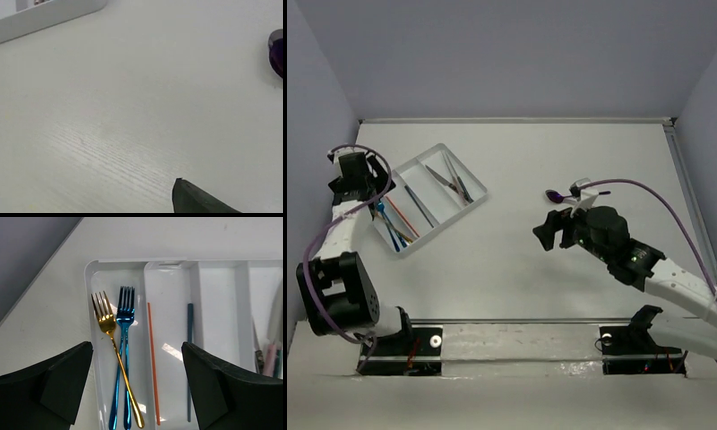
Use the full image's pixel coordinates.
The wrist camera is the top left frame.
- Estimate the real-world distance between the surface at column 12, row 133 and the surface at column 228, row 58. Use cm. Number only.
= 23.5
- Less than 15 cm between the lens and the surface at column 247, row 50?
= No
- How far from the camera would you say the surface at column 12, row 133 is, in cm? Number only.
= 35.5
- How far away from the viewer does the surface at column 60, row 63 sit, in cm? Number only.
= 37.9
